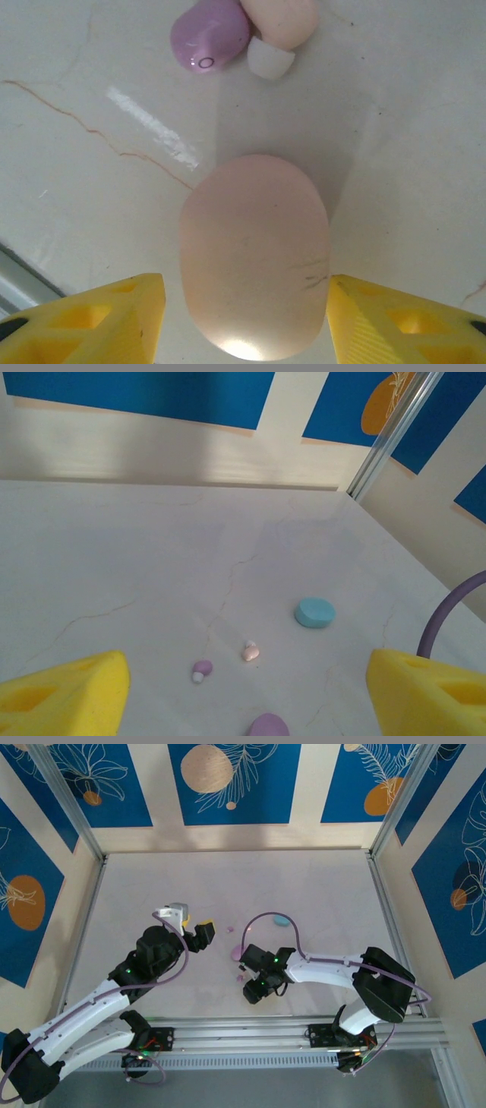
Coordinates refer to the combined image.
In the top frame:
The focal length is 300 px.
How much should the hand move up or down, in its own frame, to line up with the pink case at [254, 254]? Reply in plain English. 2.3 cm up in the tool frame.
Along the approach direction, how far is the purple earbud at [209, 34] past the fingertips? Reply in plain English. 1.5 cm forward.
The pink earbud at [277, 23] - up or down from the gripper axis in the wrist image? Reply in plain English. In the picture, up.
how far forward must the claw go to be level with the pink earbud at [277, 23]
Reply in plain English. That'd be 1.3 cm.
